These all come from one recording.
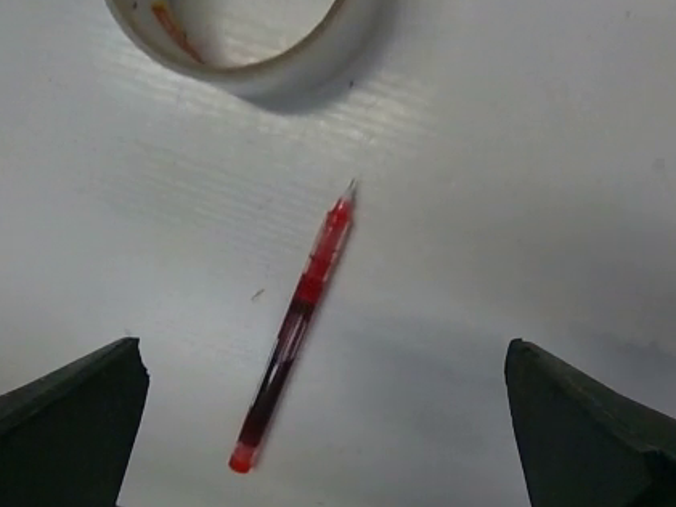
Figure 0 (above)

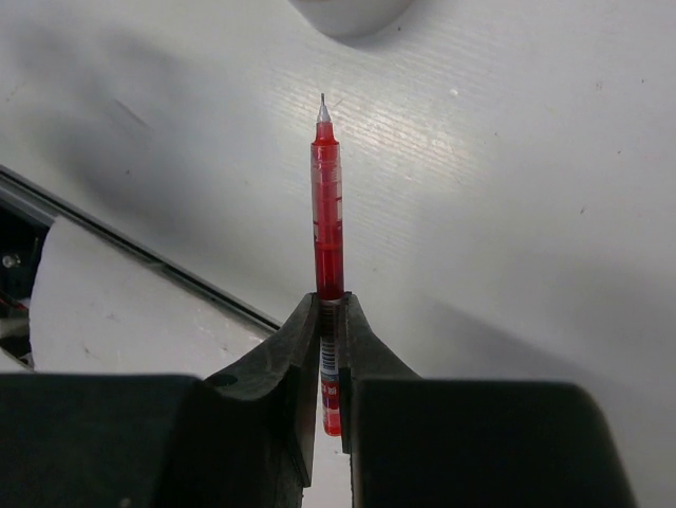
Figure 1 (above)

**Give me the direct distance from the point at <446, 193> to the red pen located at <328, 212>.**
0.121 m

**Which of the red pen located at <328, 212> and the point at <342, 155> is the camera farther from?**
The point at <342, 155>

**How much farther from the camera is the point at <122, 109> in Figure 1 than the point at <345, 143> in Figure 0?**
0.076 m

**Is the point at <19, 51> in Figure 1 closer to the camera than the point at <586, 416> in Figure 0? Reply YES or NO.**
NO

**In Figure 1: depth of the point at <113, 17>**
0.302 m

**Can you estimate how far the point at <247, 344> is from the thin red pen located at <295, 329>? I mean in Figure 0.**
0.022 m

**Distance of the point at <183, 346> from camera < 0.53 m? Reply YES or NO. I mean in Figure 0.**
YES

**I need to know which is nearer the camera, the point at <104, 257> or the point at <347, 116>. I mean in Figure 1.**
The point at <347, 116>

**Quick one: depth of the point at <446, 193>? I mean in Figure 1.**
0.234 m

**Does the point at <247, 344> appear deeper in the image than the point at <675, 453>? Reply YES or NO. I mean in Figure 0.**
YES

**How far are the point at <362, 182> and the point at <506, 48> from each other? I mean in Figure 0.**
0.067 m

